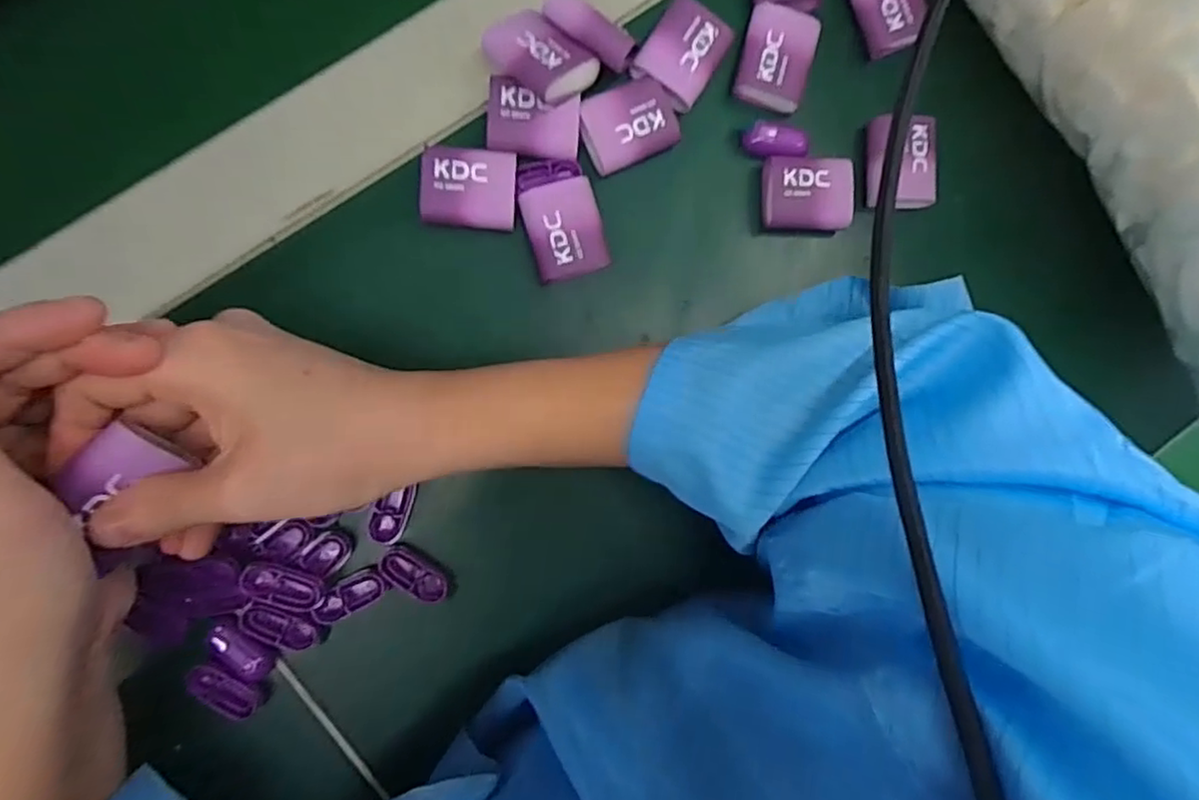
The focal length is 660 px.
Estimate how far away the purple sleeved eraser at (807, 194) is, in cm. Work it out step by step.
Opposite edges: (760, 194), (854, 194)
Physical size ≈ 4.6 cm
Size in pixels = 854 − 760 = 94 px
Depth = focal length × physical size / size in pixels = 660 × 4.6 / 94 = 32.3 cm
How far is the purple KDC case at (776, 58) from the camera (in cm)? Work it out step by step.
Opposite edges: (789, 6), (759, 107)
Physical size ≈ 5.1 cm
Size in pixels = √((789 − 759)² + (107 − 6)²) = 105 px
Depth = focal length × physical size / size in pixels = 660 × 5.1 / 105 = 32.1 cm
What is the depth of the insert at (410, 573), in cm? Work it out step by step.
Opposite edges: (384, 555), (449, 593)
Physical size ≈ 3.5 cm
Size in pixels = √((449 − 384)² + (593 − 555)²) = 75 px
Depth = focal length × physical size / size in pixels = 660 × 3.5 / 75 = 30.8 cm
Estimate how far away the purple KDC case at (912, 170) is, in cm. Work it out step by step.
Opposite edges: (915, 115), (915, 210)
Physical size ≈ 4.8 cm
Size in pixels = 210 − 115 = 95 px
Depth = focal length × physical size / size in pixels = 660 × 4.8 / 95 = 33.3 cm
